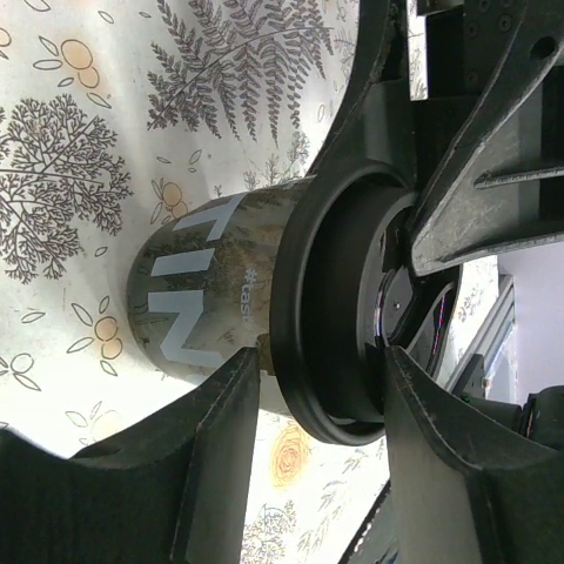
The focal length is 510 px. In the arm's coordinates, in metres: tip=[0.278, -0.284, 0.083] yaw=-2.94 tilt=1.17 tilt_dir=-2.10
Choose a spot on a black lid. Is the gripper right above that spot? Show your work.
Black lid: at (344, 236)
Where the gripper would land: (176, 328)
Error right in the image ≈ -0.004 m
Error up in the image ≈ 0.034 m
Image right, in the arm's axes = (cos(yaw), sin(yaw)) = (cos(-2.94), sin(-2.94)) = (-0.980, -0.200)
Image up, in the arm's axes = (-sin(yaw), cos(yaw)) = (0.200, -0.980)
Move = error right × image right + error up × image up = -0.004 × (-0.980, -0.200) + 0.034 × (0.200, -0.980) = (0.011, -0.033) m
New position = tip + move = (0.278, -0.284) + (0.011, -0.033) = (0.289, -0.317) m
Length of the move = √(0.011² + (-0.033)²) = 0.035 m
Lined up (within 0.02 m)? 0.035 ≥ 0.02, so no
